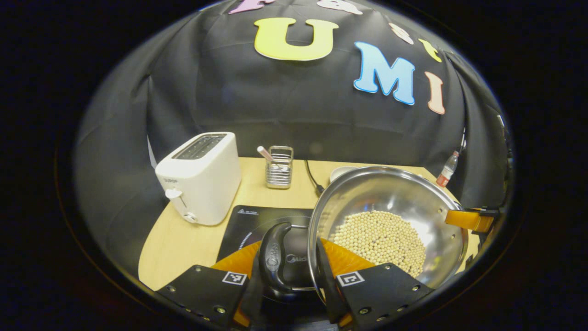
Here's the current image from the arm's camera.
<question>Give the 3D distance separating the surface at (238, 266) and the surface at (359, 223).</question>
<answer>19.8 cm</answer>
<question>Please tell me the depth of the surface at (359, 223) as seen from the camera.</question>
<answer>20.8 cm</answer>
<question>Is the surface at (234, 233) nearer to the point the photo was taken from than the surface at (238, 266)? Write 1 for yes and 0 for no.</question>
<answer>0</answer>
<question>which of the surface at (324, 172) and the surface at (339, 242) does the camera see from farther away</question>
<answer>the surface at (324, 172)</answer>
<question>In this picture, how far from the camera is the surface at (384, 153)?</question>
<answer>67.5 cm</answer>
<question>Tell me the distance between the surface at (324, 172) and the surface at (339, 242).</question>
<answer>40.8 cm</answer>
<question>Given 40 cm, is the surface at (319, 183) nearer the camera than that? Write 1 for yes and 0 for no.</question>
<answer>0</answer>
